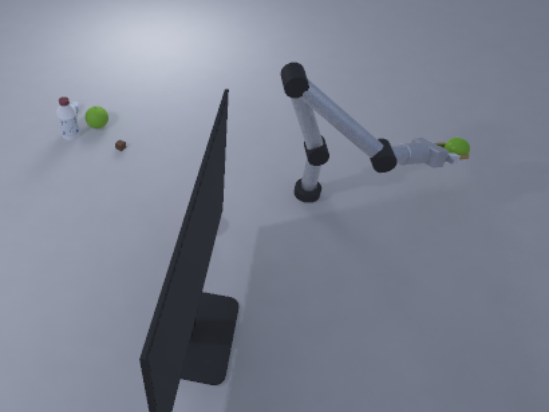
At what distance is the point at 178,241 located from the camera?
0.77m

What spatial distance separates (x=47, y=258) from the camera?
1.27 metres

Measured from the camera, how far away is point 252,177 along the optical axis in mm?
1549

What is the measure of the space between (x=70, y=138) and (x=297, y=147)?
0.72 m

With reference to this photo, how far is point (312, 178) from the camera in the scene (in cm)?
144.7

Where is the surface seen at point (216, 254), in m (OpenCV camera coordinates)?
(-0.152, 0.127, 1.342)

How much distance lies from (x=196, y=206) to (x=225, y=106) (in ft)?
0.88

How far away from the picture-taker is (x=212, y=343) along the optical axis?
45.84 inches

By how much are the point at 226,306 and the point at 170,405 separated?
338mm

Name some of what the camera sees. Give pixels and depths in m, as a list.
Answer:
- monitor (185, 297): 0.893 m
- bottle (67, 119): 1.519 m

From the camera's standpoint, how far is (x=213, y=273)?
1.30m

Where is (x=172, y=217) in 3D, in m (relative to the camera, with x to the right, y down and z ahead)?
(-0.282, 0.032, 1.411)

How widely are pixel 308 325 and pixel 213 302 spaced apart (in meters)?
0.23

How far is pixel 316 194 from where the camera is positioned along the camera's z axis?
1482mm

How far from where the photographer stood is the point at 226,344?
1.17 meters
